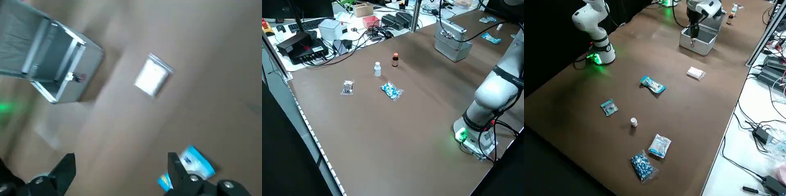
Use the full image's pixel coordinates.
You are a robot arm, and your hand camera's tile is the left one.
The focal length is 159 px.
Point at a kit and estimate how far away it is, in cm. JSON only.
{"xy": [57, 72], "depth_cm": 67.9}
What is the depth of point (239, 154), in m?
0.446
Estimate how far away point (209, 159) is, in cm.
47.8
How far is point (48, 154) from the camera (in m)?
0.755
